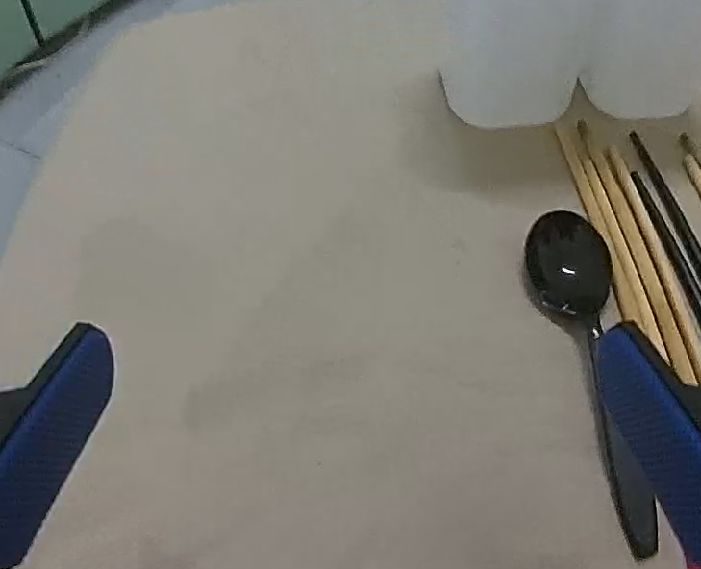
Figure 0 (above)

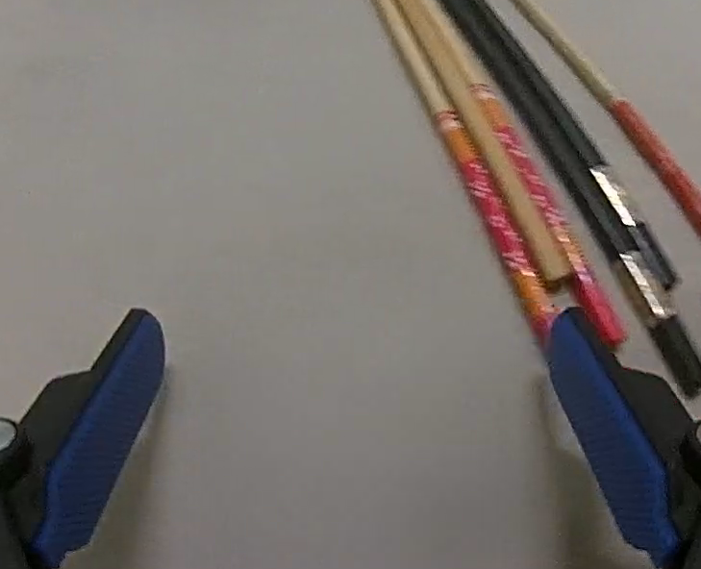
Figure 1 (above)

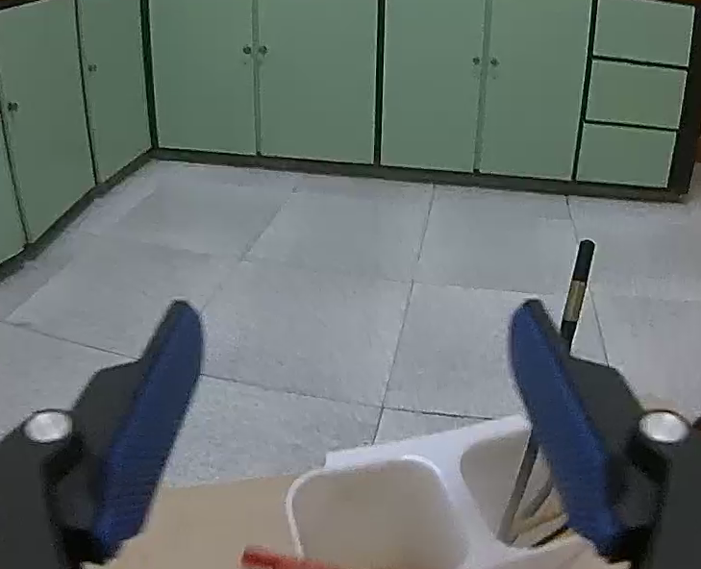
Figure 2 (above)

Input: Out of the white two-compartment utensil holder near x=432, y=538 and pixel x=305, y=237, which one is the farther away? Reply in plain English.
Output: Pixel x=305, y=237 is further away.
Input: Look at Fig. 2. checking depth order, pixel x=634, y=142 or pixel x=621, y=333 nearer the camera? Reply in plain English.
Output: Pixel x=621, y=333 is the nearer one.
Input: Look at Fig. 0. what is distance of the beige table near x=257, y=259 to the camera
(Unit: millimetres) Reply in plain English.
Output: Maybe 252 mm.
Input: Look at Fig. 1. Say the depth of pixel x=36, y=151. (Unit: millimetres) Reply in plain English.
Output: Its depth is about 155 mm.
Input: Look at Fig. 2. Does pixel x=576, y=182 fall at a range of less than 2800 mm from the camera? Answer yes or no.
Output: yes
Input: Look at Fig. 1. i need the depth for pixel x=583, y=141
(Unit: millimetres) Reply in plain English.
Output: It's roughly 163 mm from the lens.
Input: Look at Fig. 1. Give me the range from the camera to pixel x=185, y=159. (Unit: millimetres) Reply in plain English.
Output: I'd say 157 mm.
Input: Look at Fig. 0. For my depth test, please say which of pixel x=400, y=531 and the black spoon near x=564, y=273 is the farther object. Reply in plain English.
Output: The black spoon near x=564, y=273 sits farther back.
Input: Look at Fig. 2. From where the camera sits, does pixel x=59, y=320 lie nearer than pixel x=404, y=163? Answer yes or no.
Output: yes
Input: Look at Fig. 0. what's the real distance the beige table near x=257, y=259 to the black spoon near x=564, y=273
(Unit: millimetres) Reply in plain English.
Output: Roughly 127 mm.
